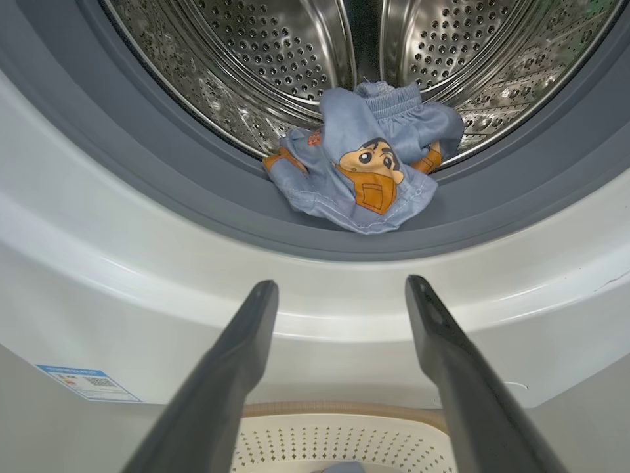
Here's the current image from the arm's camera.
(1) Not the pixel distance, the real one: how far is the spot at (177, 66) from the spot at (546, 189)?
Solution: 44.0 cm.
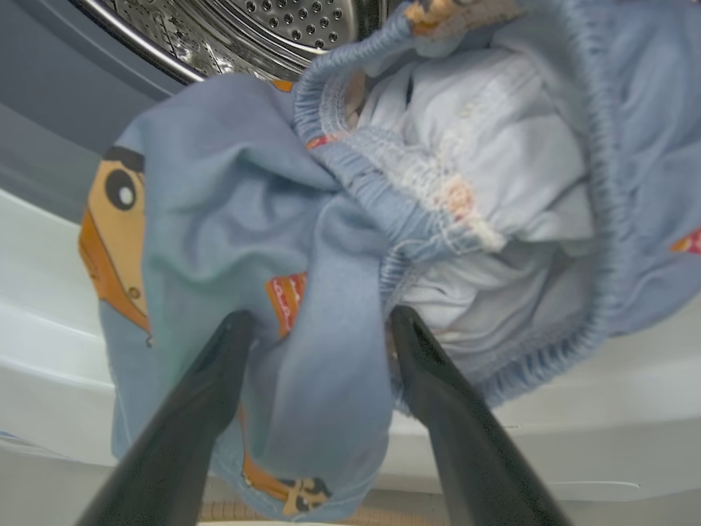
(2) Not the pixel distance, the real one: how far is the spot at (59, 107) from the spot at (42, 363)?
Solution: 10.7 cm.
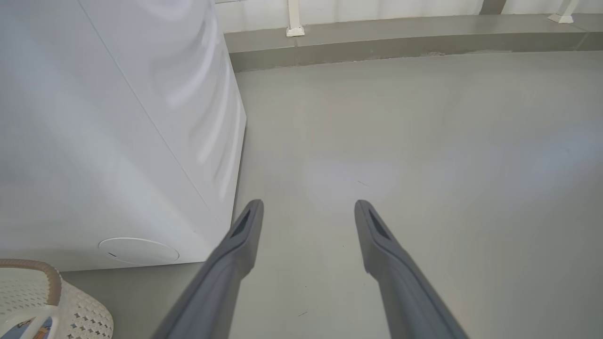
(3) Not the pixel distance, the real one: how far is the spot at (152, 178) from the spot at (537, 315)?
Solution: 51.1 cm.
